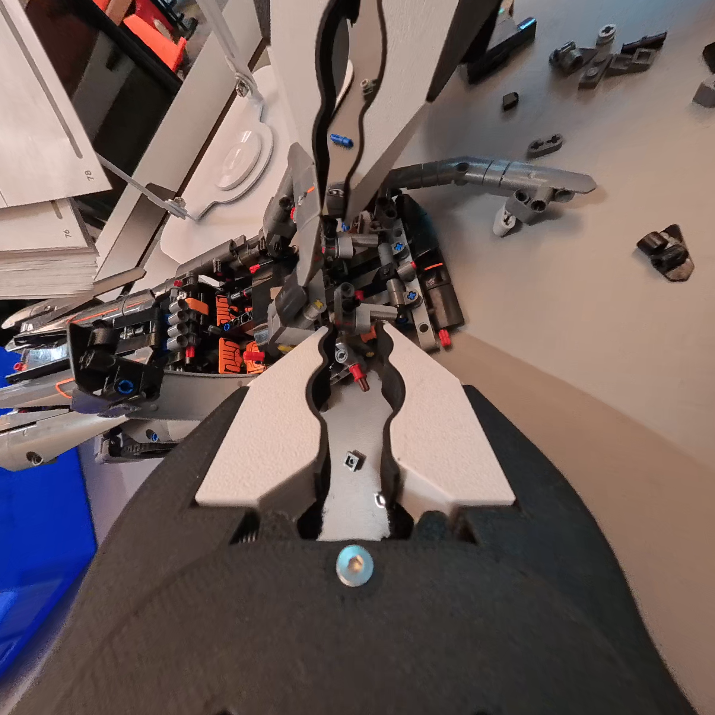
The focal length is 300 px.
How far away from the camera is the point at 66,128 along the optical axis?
0.388 ft

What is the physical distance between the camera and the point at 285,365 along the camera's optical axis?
4.07 inches

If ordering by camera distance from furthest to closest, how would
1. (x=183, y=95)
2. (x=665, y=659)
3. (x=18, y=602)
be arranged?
(x=183, y=95), (x=18, y=602), (x=665, y=659)

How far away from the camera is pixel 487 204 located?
16.7cm

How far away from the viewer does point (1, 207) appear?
0.13 meters

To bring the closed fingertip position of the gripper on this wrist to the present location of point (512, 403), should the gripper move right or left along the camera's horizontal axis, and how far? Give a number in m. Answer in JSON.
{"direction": "right", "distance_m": 0.071}

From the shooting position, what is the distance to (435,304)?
15.9 centimetres

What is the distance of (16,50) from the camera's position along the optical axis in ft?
0.35

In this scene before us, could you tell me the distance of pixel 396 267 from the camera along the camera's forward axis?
0.16 meters

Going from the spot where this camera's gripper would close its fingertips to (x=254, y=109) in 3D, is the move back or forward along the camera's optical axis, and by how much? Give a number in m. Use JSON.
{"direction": "forward", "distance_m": 0.148}

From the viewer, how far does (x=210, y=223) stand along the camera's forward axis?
11.62 inches

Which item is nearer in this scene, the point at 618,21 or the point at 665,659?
the point at 665,659

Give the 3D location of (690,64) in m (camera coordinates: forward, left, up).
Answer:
(0.136, -0.152, 0.133)

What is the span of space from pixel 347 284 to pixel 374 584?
0.383 ft

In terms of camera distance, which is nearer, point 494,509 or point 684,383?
point 494,509

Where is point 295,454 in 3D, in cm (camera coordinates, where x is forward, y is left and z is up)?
(7.2, 1.5, -2.3)

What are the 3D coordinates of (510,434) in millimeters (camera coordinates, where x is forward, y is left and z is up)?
(78, -40, -20)

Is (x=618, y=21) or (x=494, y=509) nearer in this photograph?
(x=494, y=509)

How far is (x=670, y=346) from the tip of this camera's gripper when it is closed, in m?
0.13

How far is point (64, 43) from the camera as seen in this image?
2.532ft

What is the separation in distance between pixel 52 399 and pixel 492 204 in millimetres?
271

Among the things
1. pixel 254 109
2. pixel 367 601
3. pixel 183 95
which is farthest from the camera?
pixel 183 95

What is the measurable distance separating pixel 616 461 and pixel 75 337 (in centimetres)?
20.1

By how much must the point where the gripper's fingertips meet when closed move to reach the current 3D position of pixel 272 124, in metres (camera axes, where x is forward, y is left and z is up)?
(0.133, 0.081, 0.206)

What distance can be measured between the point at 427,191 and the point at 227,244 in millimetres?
132

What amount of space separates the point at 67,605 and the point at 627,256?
1.525 feet

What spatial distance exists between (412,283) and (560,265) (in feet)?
0.23
